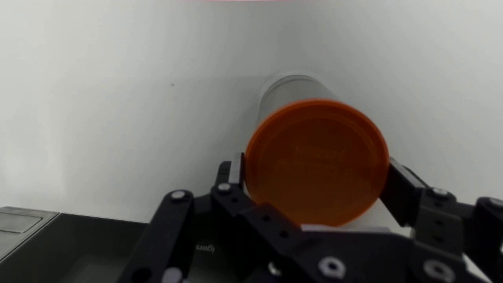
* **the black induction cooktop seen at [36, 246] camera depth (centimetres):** 27.3
